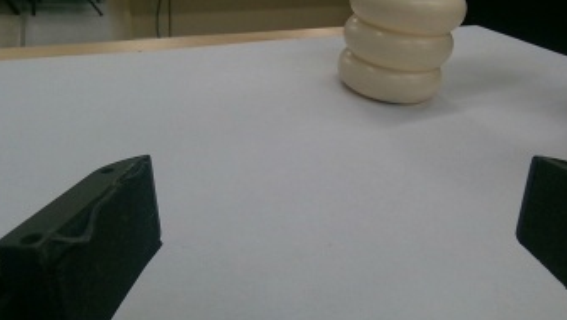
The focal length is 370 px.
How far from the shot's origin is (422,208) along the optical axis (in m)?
0.23

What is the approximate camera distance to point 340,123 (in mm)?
306

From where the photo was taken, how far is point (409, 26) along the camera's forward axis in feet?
0.98

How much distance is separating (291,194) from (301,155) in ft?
0.14

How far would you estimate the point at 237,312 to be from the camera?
0.16 m

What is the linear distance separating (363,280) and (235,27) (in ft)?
5.13

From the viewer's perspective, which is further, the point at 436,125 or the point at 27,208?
the point at 436,125

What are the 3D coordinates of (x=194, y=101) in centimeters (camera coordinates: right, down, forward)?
(-7.5, -4.9, 31.4)

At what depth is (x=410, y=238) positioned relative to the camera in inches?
8.05

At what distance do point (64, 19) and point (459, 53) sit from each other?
2912 mm

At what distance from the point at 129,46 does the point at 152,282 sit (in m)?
0.36

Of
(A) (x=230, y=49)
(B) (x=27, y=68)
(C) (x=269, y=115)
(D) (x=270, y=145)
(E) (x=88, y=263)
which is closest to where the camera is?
(E) (x=88, y=263)

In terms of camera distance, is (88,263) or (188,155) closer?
(88,263)

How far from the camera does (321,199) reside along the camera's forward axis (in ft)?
0.74

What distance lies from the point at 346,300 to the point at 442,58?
24.9cm

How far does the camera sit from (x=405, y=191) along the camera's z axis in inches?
9.43

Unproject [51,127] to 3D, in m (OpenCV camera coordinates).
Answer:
(-0.163, -0.023, 0.264)

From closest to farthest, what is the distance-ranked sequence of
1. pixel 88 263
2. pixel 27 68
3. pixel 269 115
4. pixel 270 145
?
pixel 88 263, pixel 270 145, pixel 269 115, pixel 27 68

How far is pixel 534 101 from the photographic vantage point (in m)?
0.39

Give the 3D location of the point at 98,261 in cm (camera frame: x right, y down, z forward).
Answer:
(-3.4, 1.9, 6.9)

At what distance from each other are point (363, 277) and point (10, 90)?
1.010 feet

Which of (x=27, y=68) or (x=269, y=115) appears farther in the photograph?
(x=27, y=68)

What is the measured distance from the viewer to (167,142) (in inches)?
10.31
